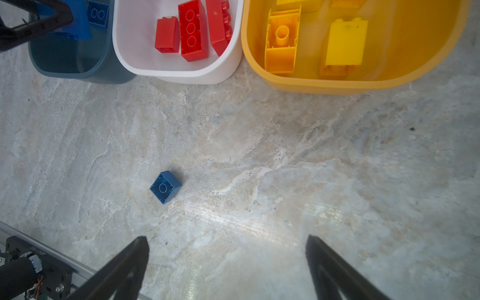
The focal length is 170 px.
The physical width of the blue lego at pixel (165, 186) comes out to 4 centimetres.
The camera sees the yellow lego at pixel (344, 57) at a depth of 17 centimetres.
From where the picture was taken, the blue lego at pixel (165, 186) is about 25 centimetres away.
